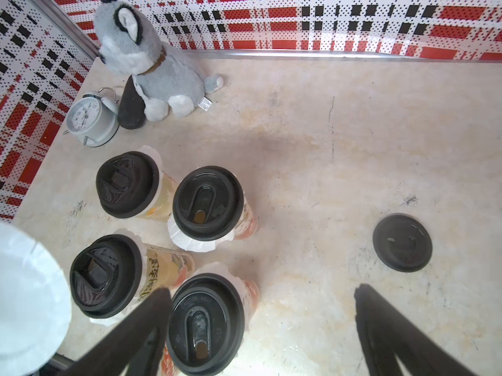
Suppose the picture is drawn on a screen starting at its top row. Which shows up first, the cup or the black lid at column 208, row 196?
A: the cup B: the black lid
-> B
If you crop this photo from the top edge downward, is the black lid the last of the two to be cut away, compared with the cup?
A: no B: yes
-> A
